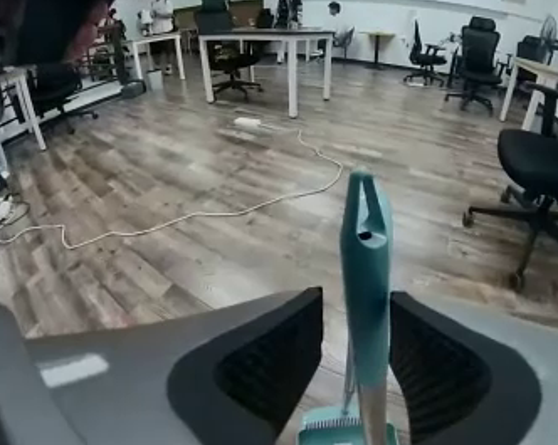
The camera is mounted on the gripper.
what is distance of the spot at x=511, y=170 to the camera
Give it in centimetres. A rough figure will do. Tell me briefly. 63 centimetres, roughly.
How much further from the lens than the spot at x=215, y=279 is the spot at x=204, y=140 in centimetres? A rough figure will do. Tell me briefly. Around 92 centimetres deeper.
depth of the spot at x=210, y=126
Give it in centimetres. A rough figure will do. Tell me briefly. Maybe 212 centimetres.
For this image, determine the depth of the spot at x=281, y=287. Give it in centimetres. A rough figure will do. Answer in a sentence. The spot at x=281, y=287 sits about 94 centimetres away.
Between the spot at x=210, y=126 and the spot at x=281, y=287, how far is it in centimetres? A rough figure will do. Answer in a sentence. They're about 169 centimetres apart.
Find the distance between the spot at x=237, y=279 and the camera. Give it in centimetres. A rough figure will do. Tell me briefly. Around 99 centimetres.
